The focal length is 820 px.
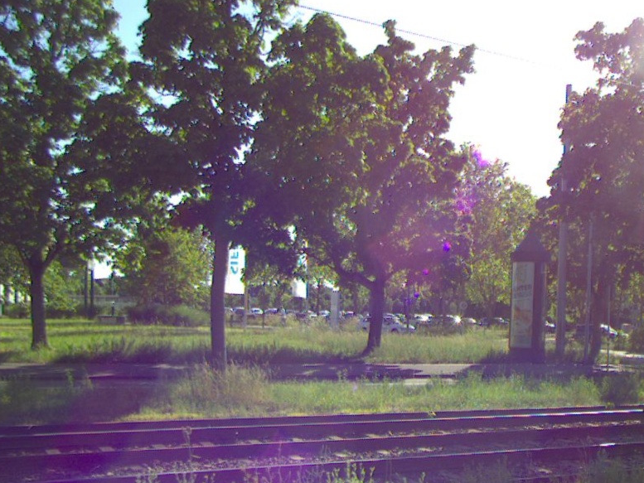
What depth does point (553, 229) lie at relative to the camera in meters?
37.1

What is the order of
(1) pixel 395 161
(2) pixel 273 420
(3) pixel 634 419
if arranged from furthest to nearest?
(1) pixel 395 161 → (3) pixel 634 419 → (2) pixel 273 420

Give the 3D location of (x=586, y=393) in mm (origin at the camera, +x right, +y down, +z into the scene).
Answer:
(5547, 3055, 16533)

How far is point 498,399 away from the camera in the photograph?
15290 millimetres

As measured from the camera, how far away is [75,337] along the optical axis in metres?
29.9

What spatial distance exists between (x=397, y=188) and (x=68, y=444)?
21114 millimetres

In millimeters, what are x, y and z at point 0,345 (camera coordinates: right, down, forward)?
(-9729, 3086, 25397)

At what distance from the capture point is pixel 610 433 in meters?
12.4

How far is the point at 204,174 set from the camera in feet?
48.1

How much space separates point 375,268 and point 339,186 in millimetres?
15943

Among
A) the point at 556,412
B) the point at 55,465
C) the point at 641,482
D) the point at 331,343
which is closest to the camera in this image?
the point at 641,482

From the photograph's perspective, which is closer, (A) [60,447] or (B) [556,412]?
(A) [60,447]

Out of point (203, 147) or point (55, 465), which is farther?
point (203, 147)

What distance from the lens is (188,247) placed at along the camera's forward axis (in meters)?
53.5

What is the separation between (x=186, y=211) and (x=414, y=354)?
1674cm

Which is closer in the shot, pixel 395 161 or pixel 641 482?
pixel 641 482

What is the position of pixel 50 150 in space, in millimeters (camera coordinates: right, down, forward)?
(-8833, -2794, 27954)

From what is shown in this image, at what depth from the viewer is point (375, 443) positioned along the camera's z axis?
1082 cm

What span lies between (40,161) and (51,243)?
4152 mm

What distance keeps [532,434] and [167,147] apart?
22.8 ft

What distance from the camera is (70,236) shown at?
92.9 ft

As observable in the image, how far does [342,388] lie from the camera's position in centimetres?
1524

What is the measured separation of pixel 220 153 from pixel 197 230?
1.32 meters
